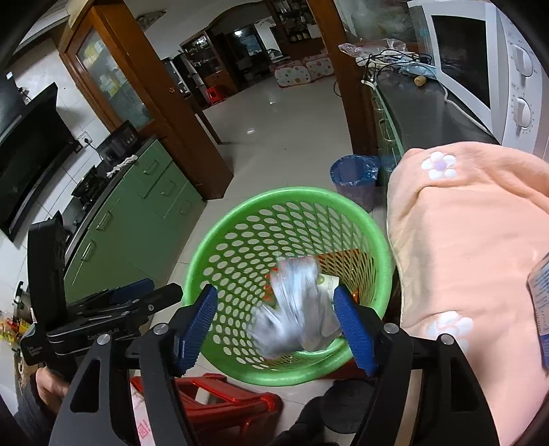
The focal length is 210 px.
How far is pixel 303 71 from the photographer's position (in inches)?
113.78

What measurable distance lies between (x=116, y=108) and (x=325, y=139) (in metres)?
1.786

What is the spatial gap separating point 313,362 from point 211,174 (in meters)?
1.600

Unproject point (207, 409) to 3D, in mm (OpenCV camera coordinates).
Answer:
(-189, 501, 423)

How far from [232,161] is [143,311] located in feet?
6.768

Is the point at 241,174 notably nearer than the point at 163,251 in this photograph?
No

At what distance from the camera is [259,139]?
212.4 centimetres

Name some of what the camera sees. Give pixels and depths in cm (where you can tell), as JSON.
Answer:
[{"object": "blue-lined bin", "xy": [355, 178]}, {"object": "crumpled silver-white wrapper", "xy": [294, 308]}, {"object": "green perforated basket", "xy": [205, 247], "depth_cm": 31.5}]

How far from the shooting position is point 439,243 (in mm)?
150

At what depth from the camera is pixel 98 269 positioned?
2.900 ft

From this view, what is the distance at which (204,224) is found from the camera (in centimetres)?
155.9

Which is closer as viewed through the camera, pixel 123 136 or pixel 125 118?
pixel 123 136

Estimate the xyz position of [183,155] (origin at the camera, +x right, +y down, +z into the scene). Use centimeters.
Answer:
(-65.6, -56.6, 135.0)

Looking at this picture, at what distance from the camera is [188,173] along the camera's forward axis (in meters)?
1.486

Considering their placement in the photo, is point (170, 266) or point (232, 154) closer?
point (170, 266)

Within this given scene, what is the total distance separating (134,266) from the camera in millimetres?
1116

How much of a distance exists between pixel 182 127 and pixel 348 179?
45.68 inches

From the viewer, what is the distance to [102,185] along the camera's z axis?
40.54 inches
